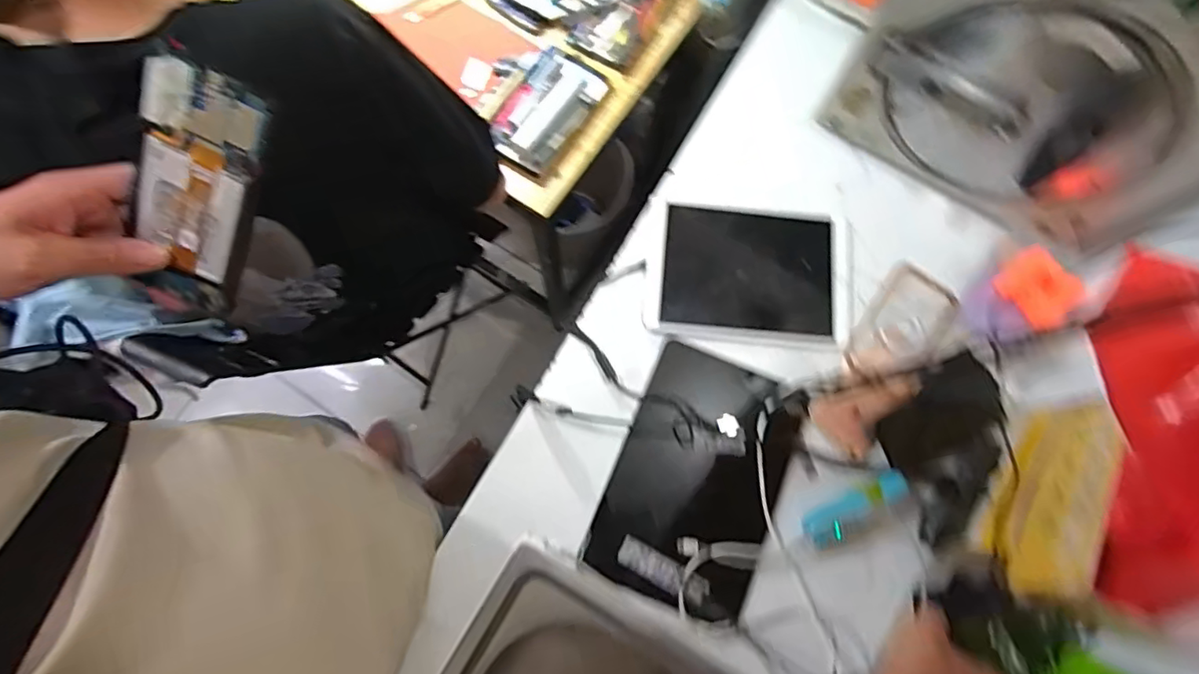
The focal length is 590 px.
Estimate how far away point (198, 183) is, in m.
0.363
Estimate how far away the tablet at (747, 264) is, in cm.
72.6
